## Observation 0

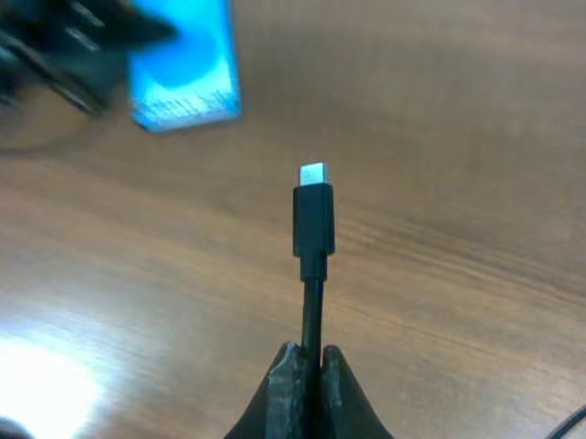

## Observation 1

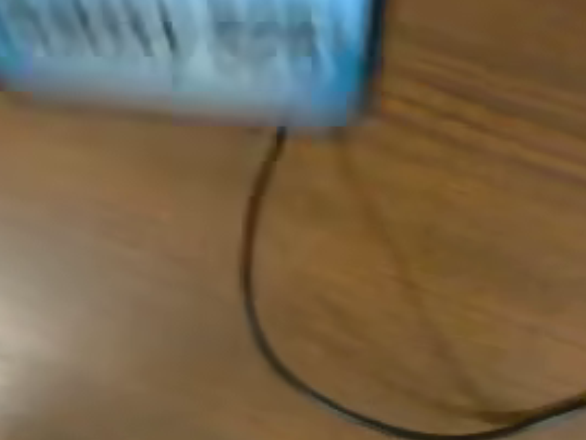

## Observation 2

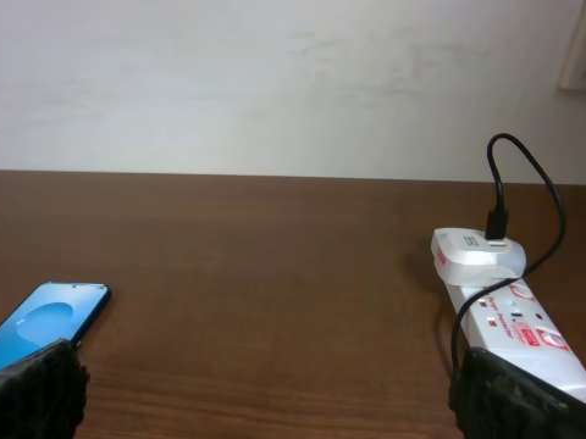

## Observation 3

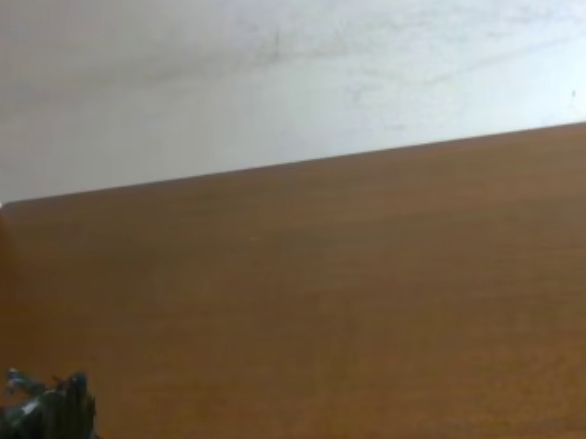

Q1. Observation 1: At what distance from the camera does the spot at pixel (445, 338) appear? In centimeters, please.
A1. The depth of the spot at pixel (445, 338) is 34.1 centimeters.

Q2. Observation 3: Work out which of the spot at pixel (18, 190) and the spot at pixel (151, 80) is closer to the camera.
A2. Between the spot at pixel (18, 190) and the spot at pixel (151, 80), the one more in the foreground is the spot at pixel (151, 80).

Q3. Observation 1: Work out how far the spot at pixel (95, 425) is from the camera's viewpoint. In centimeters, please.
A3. From the lens, the spot at pixel (95, 425) is about 38.4 centimeters away.

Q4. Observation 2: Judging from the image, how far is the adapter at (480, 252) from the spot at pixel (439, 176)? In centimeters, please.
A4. A straight line from the adapter at (480, 252) to the spot at pixel (439, 176) would be 29.6 centimeters long.

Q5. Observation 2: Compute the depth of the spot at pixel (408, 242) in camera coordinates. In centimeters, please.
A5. The scene depth at the spot at pixel (408, 242) is 47.0 centimeters.

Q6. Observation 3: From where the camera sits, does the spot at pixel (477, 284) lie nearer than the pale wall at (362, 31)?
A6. Yes

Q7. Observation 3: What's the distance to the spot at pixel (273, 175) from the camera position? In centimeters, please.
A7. The distance from the camera to the spot at pixel (273, 175) is 63.6 centimeters.

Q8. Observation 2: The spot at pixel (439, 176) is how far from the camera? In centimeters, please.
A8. As far as I can tell, the spot at pixel (439, 176) is 62.3 centimeters from the camera.

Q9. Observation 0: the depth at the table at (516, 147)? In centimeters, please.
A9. From where the picture was taken, the table at (516, 147) is about 42.6 centimeters away.

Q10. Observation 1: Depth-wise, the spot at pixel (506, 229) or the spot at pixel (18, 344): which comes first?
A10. Of the spot at pixel (18, 344) and the spot at pixel (506, 229), the one nearer the lens is the spot at pixel (506, 229).

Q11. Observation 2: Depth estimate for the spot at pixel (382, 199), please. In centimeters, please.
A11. The distance between the lens and the spot at pixel (382, 199) is 56.6 centimeters.

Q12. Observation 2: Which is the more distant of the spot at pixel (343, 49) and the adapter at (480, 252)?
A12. As for the spot at pixel (343, 49) and the adapter at (480, 252), the farther away is the spot at pixel (343, 49).

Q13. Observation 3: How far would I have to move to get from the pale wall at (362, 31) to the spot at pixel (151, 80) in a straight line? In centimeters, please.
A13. The distance separating the pale wall at (362, 31) and the spot at pixel (151, 80) is roughly 23.9 centimeters.

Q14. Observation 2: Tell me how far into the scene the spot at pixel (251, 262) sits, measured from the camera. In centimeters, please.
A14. Seen from the camera, the spot at pixel (251, 262) lies at a depth of 42.7 centimeters.

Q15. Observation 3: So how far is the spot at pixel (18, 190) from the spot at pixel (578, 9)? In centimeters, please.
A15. The distance from the spot at pixel (18, 190) to the spot at pixel (578, 9) is 68.3 centimeters.

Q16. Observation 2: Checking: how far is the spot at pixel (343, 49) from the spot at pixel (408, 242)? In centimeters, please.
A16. The spot at pixel (408, 242) lies at a distance from the spot at pixel (343, 49) of about 27.5 centimeters.

